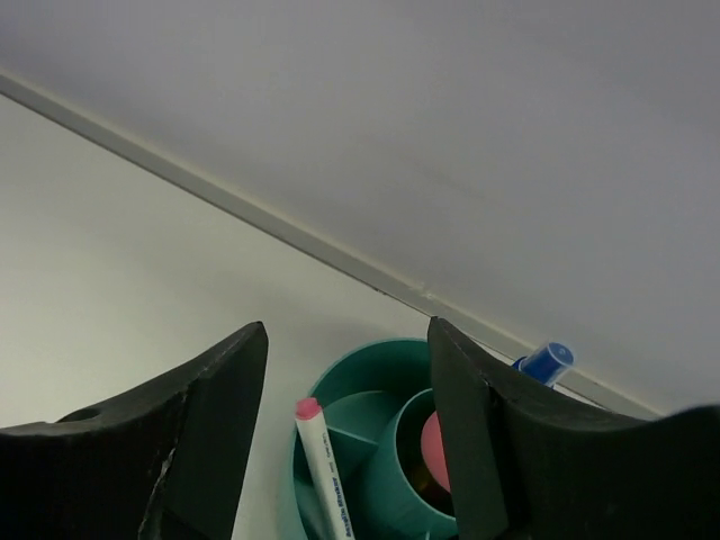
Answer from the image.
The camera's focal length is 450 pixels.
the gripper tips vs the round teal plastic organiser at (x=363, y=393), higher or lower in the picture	higher
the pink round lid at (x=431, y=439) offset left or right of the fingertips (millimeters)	right 35
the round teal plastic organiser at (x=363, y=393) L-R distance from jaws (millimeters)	right 7
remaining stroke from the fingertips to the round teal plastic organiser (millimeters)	48
